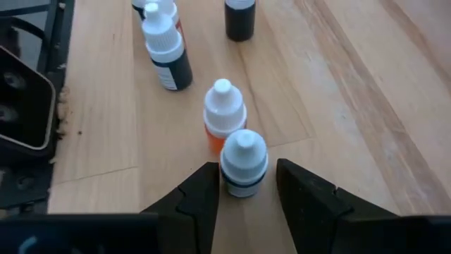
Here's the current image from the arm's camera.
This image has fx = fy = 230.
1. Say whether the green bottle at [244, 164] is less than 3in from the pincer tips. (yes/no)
Yes.
